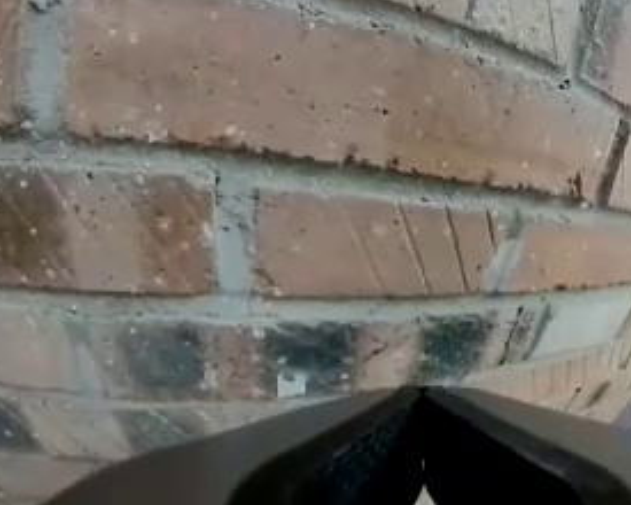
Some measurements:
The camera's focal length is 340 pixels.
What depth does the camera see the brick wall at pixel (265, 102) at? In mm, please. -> 110 millimetres
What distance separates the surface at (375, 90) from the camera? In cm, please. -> 11.2 centimetres
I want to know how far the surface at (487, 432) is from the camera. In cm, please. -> 6.9 centimetres
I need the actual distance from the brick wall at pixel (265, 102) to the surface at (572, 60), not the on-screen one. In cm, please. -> 13.1 centimetres
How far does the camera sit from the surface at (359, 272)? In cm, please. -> 14.9 centimetres
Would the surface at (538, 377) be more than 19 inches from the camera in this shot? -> no
